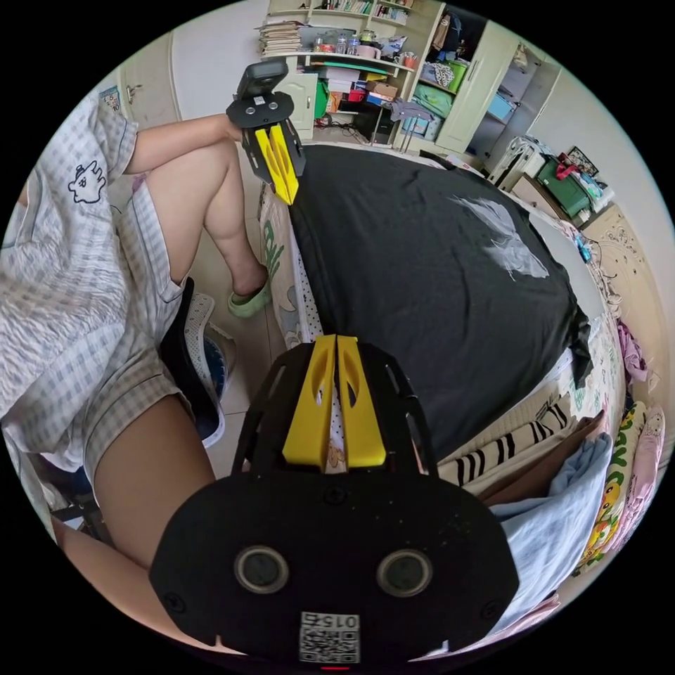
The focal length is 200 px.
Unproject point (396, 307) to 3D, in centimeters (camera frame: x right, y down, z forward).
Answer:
(8.8, -5.4, 29.2)

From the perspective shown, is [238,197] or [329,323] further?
[238,197]

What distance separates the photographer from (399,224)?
1.140 feet

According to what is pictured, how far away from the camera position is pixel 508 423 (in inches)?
10.78

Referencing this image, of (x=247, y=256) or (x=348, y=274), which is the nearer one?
(x=348, y=274)

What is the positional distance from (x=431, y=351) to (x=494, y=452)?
0.230 meters

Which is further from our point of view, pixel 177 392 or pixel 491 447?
pixel 177 392

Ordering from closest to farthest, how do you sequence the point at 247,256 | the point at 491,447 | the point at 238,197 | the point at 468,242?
the point at 491,447
the point at 468,242
the point at 238,197
the point at 247,256

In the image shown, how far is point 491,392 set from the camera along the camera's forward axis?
27.0 cm

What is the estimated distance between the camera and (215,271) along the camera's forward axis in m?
1.027

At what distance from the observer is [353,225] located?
1.088 ft

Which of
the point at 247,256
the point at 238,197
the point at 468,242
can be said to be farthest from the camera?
the point at 247,256

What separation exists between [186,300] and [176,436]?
551 mm

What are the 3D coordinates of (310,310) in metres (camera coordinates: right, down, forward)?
(-0.045, -0.053, 0.318)

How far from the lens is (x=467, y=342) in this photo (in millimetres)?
290

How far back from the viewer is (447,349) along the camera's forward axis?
0.282 m

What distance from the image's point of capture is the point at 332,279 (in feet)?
0.993

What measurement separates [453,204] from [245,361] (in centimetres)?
106.2

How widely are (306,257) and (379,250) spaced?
0.128 metres

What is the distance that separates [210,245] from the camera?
105.6 centimetres

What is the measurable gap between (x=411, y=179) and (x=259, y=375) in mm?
997

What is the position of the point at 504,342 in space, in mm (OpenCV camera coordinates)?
(319, -2, 301)

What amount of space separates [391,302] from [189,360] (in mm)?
644
